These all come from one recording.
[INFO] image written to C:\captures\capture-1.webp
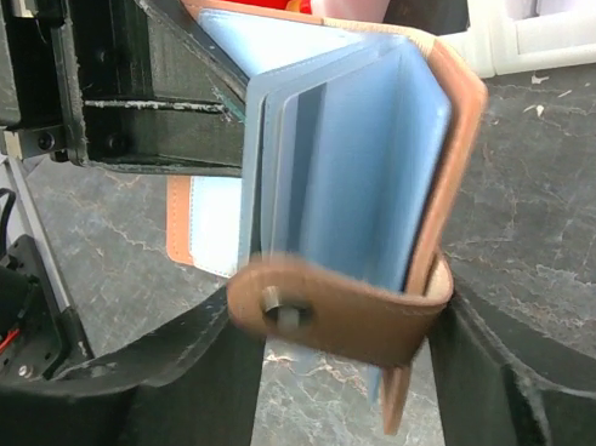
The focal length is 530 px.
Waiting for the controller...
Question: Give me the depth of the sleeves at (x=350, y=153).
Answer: Looking through the camera, the sleeves at (x=350, y=153) is about 4.7 inches away.

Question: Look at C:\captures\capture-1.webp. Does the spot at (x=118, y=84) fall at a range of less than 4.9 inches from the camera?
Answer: Nope.

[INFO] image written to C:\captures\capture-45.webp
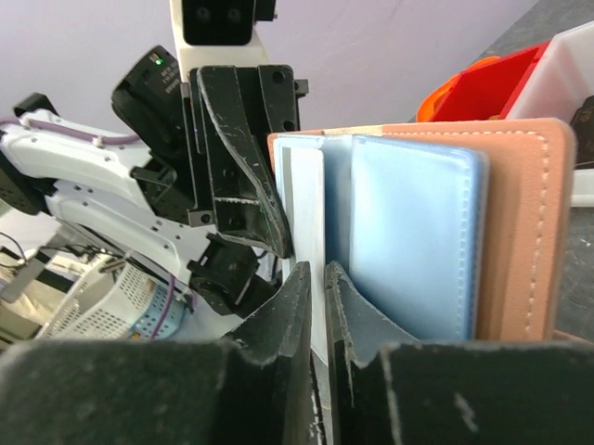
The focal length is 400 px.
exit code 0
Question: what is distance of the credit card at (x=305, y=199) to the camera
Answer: The credit card at (x=305, y=199) appears at a camera distance of 6.3 inches.

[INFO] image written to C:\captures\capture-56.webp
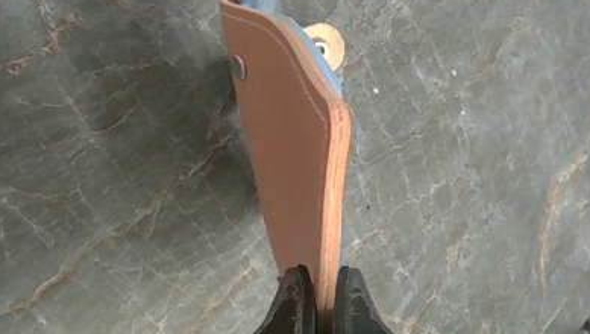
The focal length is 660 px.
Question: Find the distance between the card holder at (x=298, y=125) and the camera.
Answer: The card holder at (x=298, y=125) has a depth from the camera of 5.2 inches.

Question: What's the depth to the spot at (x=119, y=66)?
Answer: The camera sees the spot at (x=119, y=66) at a depth of 9.3 inches.

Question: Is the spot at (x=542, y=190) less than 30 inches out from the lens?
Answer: Yep.

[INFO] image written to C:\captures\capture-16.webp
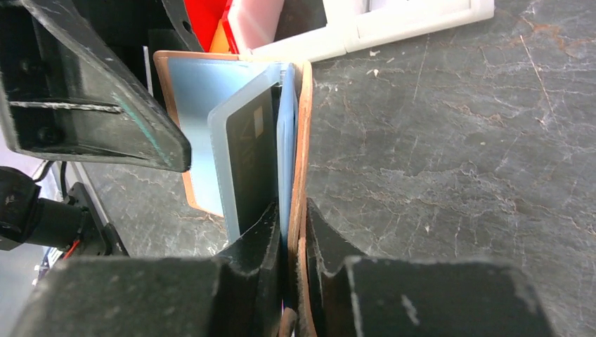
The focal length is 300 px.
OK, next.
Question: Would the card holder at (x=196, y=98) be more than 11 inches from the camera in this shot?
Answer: Nope.

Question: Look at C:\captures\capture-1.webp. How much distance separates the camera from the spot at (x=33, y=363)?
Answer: The spot at (x=33, y=363) has a depth from the camera of 17.6 inches.

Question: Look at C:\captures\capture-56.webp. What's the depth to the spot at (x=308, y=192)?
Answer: The spot at (x=308, y=192) lies at roughly 5.1 inches from the camera.

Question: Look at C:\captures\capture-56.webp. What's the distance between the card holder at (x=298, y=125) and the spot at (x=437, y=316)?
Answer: Going straight from the card holder at (x=298, y=125) to the spot at (x=437, y=316) covers 10.0 inches.

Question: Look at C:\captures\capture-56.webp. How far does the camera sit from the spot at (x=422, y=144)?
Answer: The spot at (x=422, y=144) lies at roughly 13.9 inches from the camera.

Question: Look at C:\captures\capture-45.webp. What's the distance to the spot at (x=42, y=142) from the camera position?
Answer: Measured from the camera, the spot at (x=42, y=142) is 16.5 inches away.

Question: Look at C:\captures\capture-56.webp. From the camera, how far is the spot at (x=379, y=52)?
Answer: The camera is separated from the spot at (x=379, y=52) by 13.1 inches.

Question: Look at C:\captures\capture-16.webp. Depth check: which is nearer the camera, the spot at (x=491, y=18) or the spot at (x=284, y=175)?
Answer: Looking at the spot at (x=491, y=18) and the spot at (x=284, y=175), what sits nearer the lens is the spot at (x=284, y=175).

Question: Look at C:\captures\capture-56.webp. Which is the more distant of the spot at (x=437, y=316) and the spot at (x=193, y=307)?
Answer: Given the spot at (x=437, y=316) and the spot at (x=193, y=307), the farther one from the lens is the spot at (x=437, y=316).

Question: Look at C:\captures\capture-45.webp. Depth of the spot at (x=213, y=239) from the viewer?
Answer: The estimated depth of the spot at (x=213, y=239) from the camera is 20.7 inches.

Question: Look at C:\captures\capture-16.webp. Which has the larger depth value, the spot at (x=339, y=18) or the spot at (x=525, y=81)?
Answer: Of the spot at (x=339, y=18) and the spot at (x=525, y=81), the camera is farther from the spot at (x=339, y=18).

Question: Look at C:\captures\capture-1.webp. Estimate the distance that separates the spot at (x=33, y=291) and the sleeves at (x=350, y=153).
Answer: The direct distance between the spot at (x=33, y=291) and the sleeves at (x=350, y=153) works out to 18.0 inches.

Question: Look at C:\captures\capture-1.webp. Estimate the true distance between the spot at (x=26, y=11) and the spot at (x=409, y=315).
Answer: Straight-line distance, the spot at (x=26, y=11) to the spot at (x=409, y=315): 6.0 inches.

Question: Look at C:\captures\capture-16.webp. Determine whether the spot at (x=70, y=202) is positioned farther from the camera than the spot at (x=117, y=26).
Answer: Yep.

